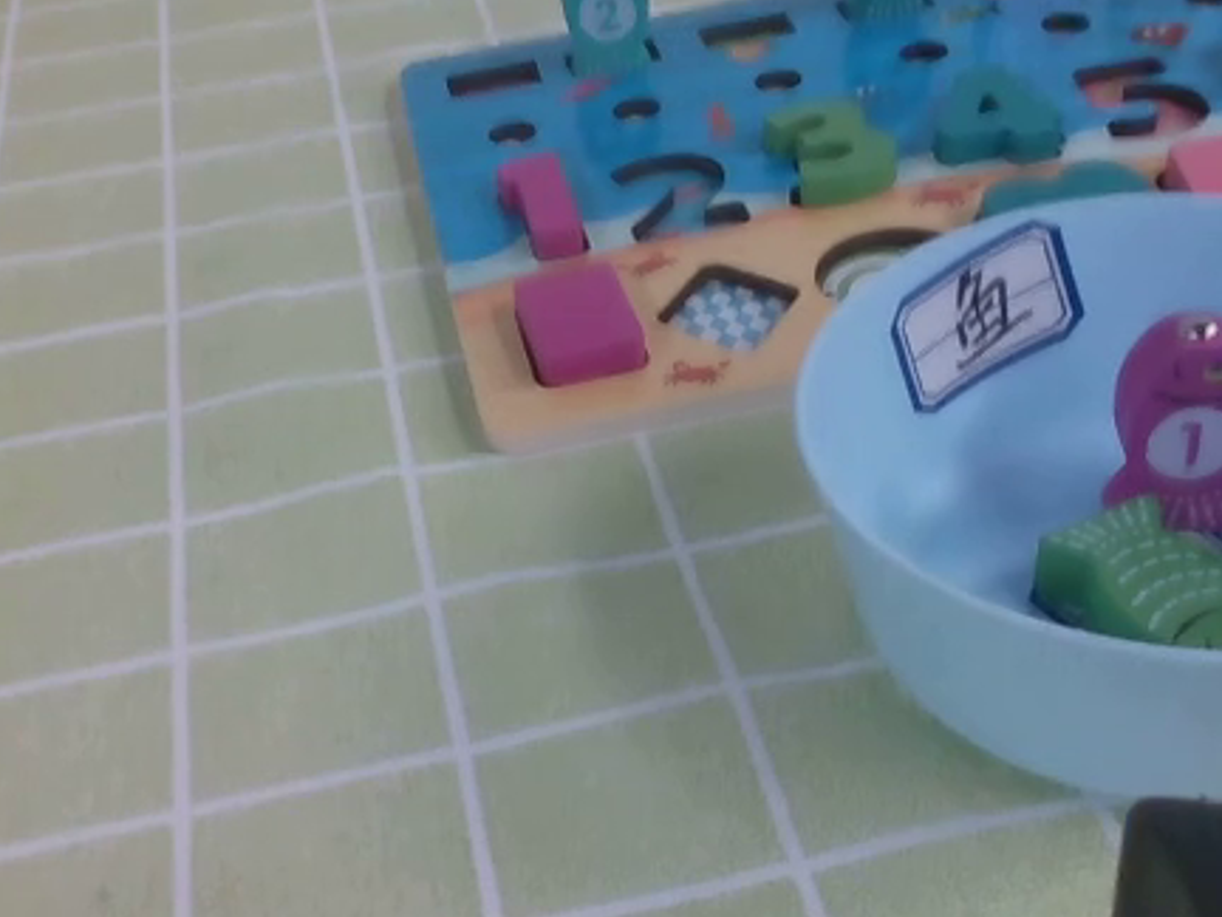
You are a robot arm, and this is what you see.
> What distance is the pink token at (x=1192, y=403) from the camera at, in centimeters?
29.0 centimeters
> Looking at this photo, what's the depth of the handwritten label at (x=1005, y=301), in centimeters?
31.6 centimeters
